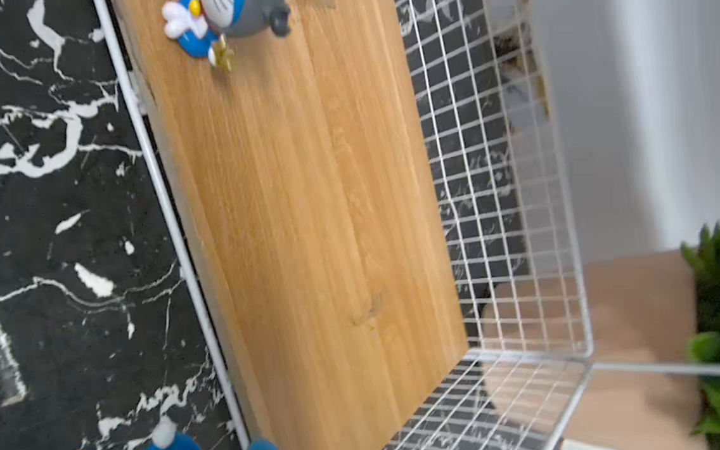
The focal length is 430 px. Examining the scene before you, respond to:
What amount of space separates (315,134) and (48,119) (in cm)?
12.1

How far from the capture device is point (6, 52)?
4.70 inches

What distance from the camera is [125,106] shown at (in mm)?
150

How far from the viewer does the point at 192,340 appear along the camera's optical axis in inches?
6.24

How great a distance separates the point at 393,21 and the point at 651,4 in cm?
24.8

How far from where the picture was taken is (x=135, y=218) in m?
0.147

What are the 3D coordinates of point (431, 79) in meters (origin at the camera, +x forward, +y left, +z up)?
(0.348, -0.046, 0.095)

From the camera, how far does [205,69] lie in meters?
0.167

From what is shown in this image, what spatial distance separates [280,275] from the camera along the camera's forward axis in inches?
7.32

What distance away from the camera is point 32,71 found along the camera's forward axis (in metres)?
0.125

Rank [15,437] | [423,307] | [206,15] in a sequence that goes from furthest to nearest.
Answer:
[423,307] > [206,15] > [15,437]

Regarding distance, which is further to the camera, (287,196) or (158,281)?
(287,196)

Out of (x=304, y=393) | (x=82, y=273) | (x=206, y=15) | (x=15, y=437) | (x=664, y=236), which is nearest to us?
(x=15, y=437)

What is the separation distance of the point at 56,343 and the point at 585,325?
0.279m

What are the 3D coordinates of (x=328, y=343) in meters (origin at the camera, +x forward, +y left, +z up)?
(0.207, 0.016, -0.054)

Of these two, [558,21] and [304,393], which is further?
[558,21]

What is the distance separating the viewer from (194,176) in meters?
0.156

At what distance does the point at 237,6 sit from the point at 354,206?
0.384 ft

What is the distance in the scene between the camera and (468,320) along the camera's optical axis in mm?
340

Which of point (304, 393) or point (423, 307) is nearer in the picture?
point (304, 393)

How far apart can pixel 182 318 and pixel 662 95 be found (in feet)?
1.416

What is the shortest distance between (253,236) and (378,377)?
0.361ft

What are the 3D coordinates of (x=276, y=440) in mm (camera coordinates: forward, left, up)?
(171, 35, -86)
